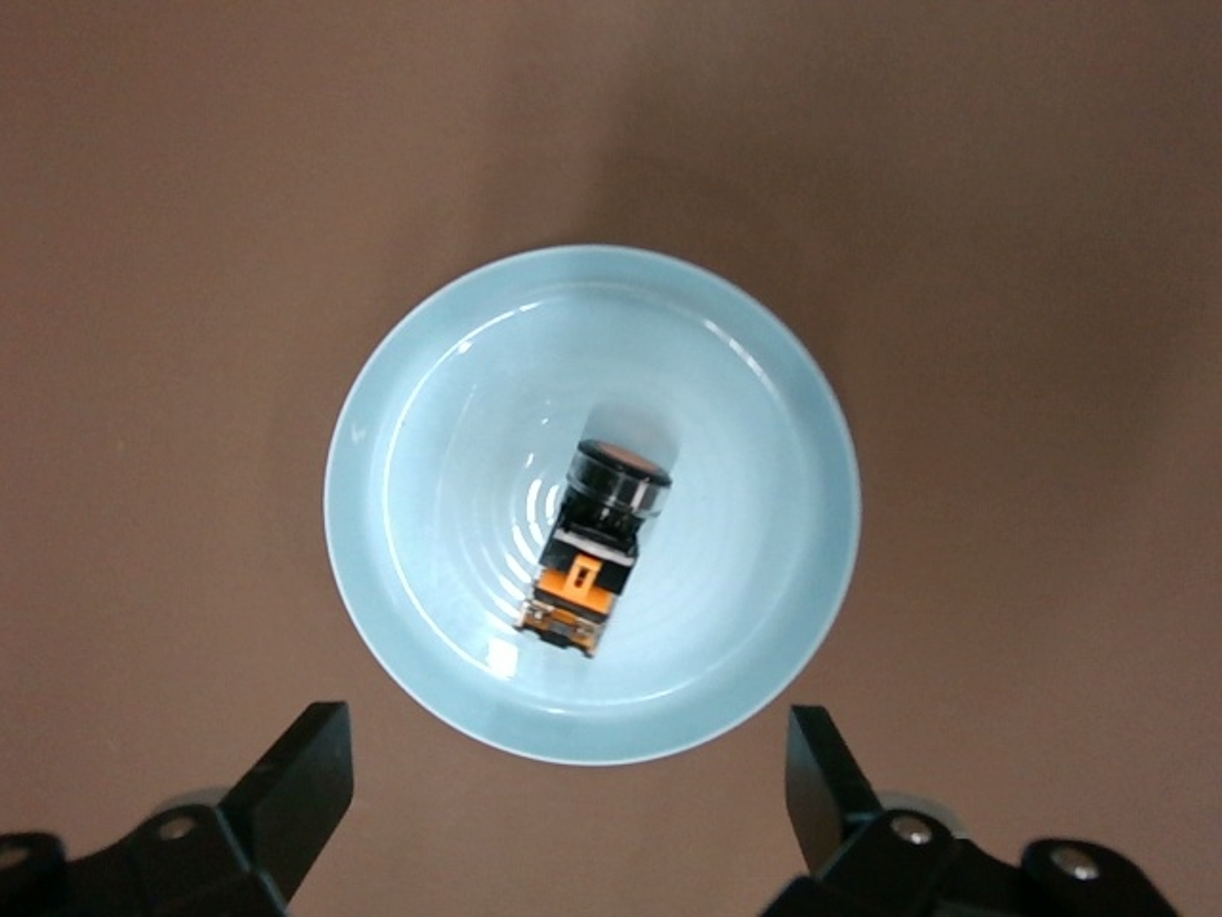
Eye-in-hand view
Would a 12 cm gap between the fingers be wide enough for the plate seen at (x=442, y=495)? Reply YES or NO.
NO.
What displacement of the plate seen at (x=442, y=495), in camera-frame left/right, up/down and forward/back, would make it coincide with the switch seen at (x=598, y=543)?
5.7 cm right, 1.4 cm down, 3.0 cm back.
